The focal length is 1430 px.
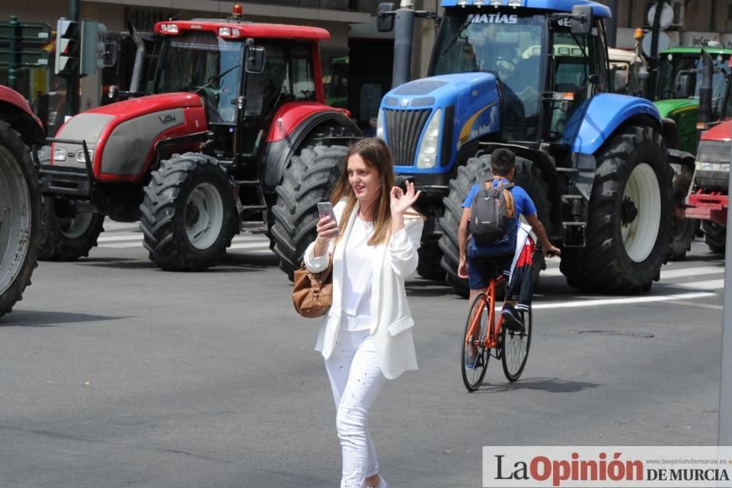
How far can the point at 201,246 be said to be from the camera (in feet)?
54.1

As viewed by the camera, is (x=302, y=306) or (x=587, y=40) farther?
(x=587, y=40)

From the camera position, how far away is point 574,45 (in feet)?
51.2

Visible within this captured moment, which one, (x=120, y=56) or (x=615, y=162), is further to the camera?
(x=120, y=56)

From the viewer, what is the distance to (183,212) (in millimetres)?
15939

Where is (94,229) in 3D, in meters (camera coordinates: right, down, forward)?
(-3.36, -0.17, 17.63)

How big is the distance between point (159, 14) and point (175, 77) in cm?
1385

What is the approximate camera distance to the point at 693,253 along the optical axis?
22483mm

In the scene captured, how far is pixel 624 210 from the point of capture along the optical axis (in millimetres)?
16250

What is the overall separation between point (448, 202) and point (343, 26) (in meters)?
23.3

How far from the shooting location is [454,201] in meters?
14.0

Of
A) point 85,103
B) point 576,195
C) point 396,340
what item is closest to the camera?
point 396,340

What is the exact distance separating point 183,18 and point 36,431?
81.9 feet

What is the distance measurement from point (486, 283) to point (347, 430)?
14.2 feet

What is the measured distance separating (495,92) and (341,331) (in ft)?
30.2

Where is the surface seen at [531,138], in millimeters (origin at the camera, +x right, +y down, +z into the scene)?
(1771, -1130, 15275)

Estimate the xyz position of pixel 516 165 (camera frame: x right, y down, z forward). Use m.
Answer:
(1.49, -0.77, 14.13)

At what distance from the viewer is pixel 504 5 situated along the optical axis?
15.1 metres

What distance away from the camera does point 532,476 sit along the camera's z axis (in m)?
7.14

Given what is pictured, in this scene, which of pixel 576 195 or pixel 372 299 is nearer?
pixel 372 299

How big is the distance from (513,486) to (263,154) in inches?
430

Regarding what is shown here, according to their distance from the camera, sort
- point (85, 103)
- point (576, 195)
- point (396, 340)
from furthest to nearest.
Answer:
1. point (85, 103)
2. point (576, 195)
3. point (396, 340)

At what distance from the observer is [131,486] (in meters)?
6.58
